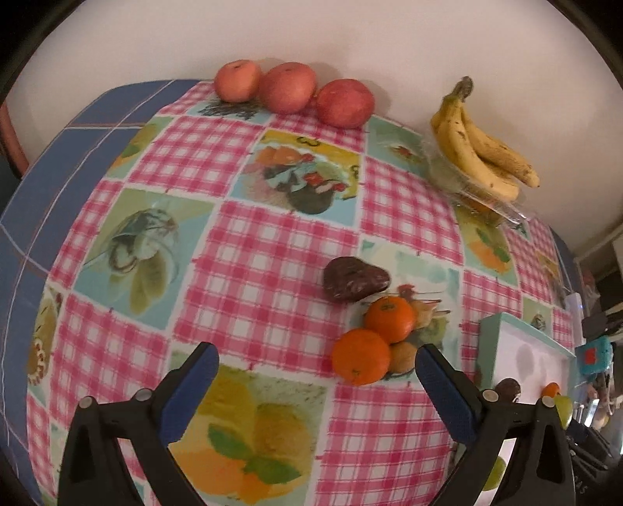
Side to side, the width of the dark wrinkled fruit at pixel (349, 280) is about 31 mm.
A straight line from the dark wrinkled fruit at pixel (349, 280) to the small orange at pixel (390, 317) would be 38 mm long.
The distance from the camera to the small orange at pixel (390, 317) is 158 mm.
